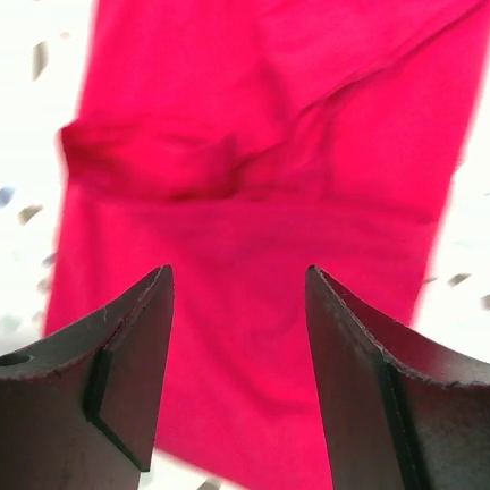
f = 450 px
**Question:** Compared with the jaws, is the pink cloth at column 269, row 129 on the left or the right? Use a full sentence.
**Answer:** To grasp the pink cloth, the jaws have to slide right.

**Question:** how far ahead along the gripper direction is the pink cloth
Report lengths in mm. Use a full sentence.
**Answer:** In the gripper's forward direction, the gap from the tips to the pink cloth measures 116 mm.

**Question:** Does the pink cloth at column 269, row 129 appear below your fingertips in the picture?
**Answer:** No.

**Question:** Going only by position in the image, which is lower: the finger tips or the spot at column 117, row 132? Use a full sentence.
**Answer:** In the image, the finger tips appear lower than the spot at column 117, row 132.

